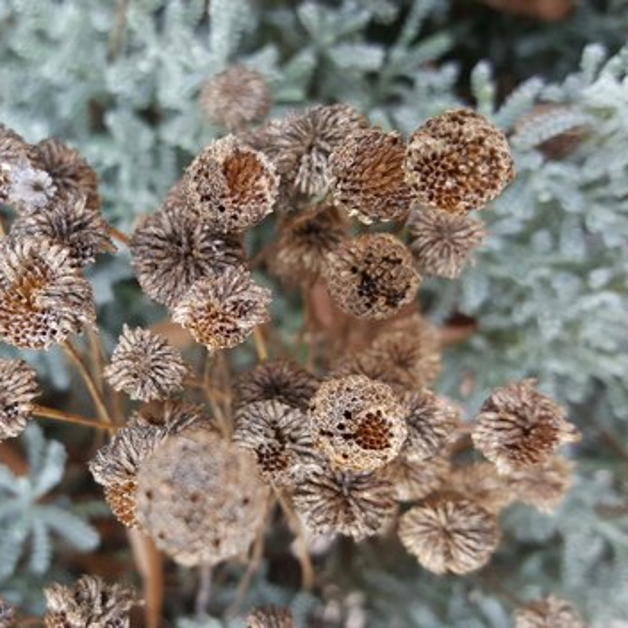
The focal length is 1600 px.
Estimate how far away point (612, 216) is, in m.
0.201
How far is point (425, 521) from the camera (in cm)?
17.6
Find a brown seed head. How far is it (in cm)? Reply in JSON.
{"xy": [31, 295], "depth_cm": 16.2}
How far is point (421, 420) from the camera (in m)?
0.169
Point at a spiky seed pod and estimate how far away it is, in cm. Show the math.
Location: (200, 498)
Opposite edges: (168, 439), (232, 555)
Size in pixels = √((232 − 168)² + (555 − 439)²) = 132 px
Real size ≈ 1.2 cm
Distance = focal length × real size / size in pixels = 1600 × 1.2 / 132 = 14.5 cm
